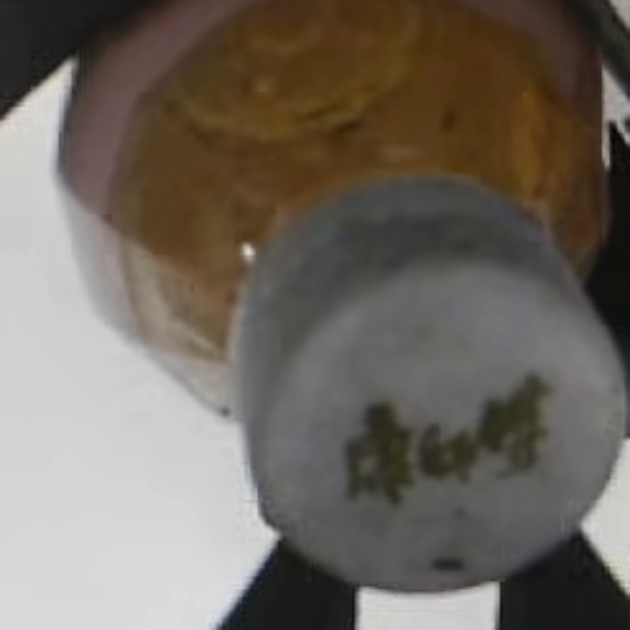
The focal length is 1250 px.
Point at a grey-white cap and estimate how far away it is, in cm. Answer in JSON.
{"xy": [429, 417], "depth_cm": 8.9}
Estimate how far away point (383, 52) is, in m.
0.124
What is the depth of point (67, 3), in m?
0.138
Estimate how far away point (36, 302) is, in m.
0.312
